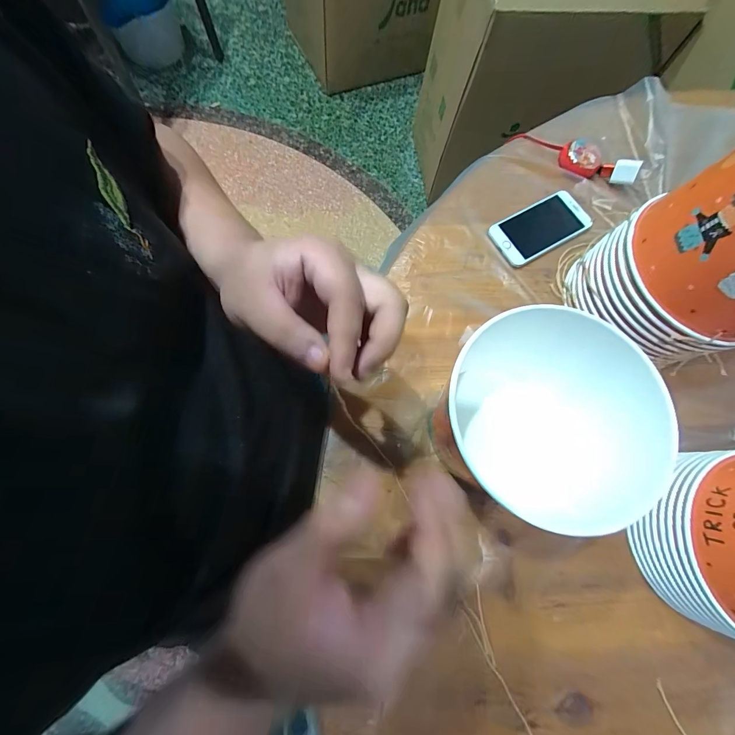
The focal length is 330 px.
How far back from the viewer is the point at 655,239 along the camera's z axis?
295 millimetres

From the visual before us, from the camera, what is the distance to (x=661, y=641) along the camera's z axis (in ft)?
1.034

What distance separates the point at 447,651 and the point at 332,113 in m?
1.833

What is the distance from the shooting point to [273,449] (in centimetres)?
27.9

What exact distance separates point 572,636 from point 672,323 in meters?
0.308

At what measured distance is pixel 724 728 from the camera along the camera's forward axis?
299 mm

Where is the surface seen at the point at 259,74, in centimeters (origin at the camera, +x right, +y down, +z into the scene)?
(-48.2, -130.4, 147.5)

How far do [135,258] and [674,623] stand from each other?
1.826 feet

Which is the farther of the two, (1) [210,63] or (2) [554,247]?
(1) [210,63]

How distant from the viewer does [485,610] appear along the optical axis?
310 mm

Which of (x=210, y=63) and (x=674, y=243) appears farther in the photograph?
(x=210, y=63)

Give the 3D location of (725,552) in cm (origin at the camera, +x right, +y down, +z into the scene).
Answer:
(28.1, 14.5, 26.0)

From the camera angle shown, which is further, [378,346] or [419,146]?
[419,146]

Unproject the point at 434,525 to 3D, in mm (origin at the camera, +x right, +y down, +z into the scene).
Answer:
(34, 79, 166)

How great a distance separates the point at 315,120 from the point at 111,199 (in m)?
1.604

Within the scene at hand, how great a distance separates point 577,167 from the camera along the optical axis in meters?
0.456

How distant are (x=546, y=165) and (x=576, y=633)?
1.823 ft

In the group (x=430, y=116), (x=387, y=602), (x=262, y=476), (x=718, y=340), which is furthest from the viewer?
(x=430, y=116)

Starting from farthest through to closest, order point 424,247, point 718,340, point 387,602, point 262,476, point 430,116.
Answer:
point 430,116 > point 424,247 > point 718,340 > point 262,476 > point 387,602

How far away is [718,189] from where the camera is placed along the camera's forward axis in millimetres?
253

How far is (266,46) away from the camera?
152.8cm

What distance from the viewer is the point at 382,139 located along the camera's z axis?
146.8 cm

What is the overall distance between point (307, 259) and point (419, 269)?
0.242m
